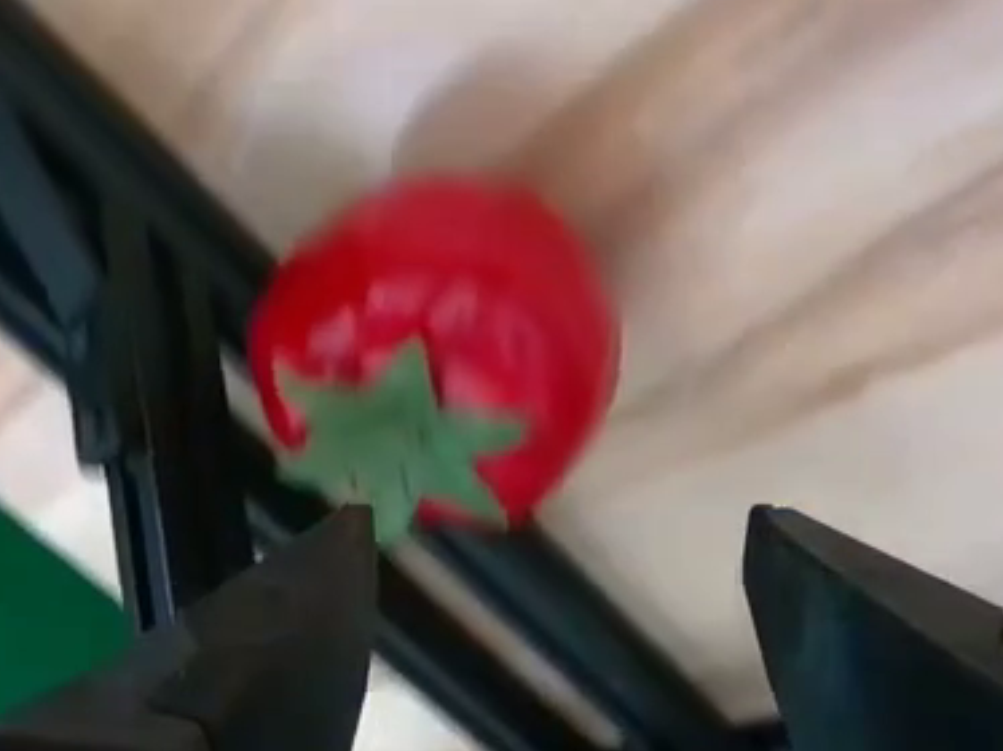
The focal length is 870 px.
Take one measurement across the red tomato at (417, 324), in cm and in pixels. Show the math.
Real span ≈ 6.3 cm
Opposite edges: (289, 258), (599, 419)
Apparent span = √((599 - 289)² + (419 - 258)²) = 349 px
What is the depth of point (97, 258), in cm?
18.3
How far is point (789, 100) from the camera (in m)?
0.160
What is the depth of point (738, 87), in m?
0.161
